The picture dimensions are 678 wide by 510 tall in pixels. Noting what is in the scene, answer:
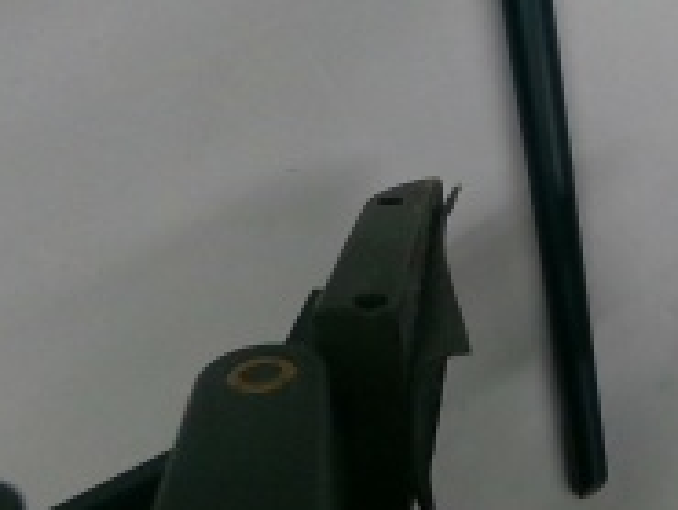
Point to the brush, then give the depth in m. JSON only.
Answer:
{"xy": [540, 152], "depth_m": 0.118}

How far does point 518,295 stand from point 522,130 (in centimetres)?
2.6

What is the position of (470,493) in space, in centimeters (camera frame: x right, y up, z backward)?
(2.1, -3.8, -12.7)

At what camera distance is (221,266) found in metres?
0.13

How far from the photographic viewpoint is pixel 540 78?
116 millimetres

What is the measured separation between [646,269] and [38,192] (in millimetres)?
94

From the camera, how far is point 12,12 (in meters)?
0.13

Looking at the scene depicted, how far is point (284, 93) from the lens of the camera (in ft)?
0.41

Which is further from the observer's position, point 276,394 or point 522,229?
point 522,229

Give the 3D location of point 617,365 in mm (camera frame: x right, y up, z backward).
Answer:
(44, -18, -122)

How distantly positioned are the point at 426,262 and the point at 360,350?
19 millimetres

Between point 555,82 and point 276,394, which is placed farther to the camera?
point 555,82

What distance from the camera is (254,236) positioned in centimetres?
12.7

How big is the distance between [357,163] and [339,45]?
0.02 metres

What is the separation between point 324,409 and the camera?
6.7 centimetres

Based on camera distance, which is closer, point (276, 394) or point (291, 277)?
point (276, 394)

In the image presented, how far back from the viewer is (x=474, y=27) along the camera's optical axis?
4.71 inches

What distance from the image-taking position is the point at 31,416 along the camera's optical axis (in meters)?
0.13
